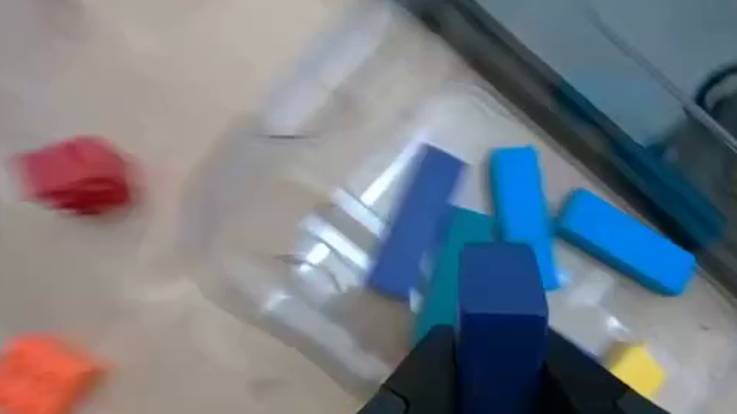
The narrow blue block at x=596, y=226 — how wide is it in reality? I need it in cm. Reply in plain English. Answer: The true width of the narrow blue block at x=596, y=226 is 2.7 cm.
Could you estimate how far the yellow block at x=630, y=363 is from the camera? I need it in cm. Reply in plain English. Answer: The estimated depth of the yellow block at x=630, y=363 from the camera is 25.0 cm.
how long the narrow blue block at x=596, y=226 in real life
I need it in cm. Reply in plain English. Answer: Along its longest axis, the narrow blue block at x=596, y=226 measures 7.8 cm.
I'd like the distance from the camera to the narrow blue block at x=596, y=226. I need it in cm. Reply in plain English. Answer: The camera is separated from the narrow blue block at x=596, y=226 by 25.3 cm.
